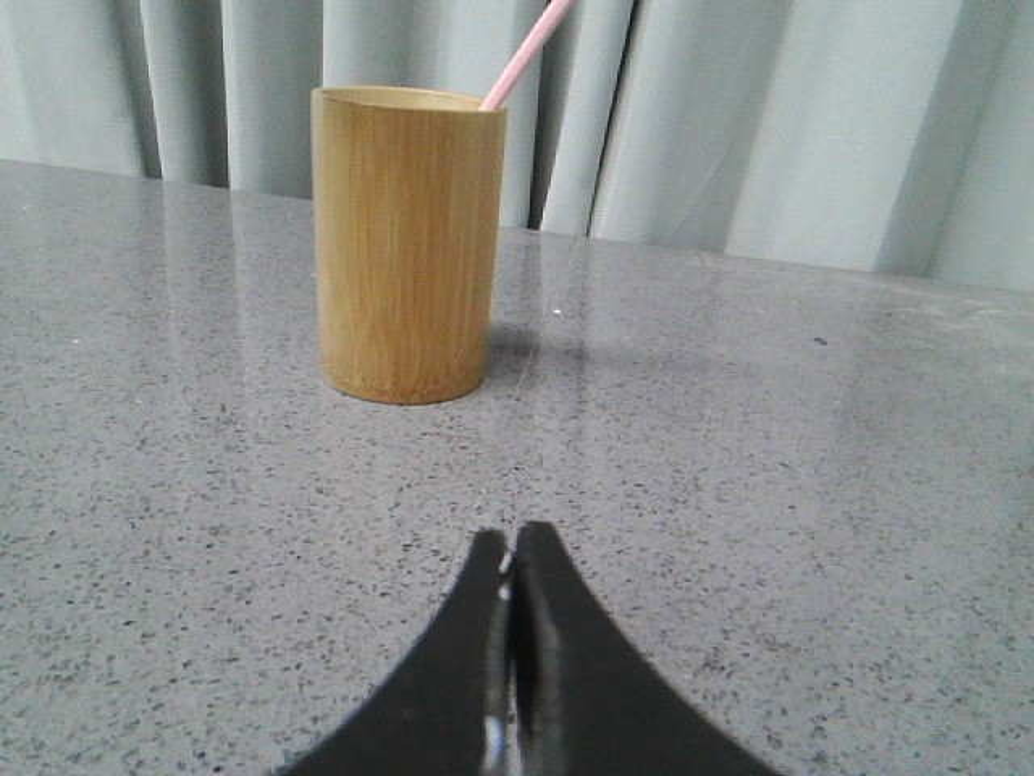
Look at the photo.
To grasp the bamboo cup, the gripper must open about 76 millimeters.
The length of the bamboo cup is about 145 millimeters.
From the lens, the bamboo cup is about 322 millimeters away.
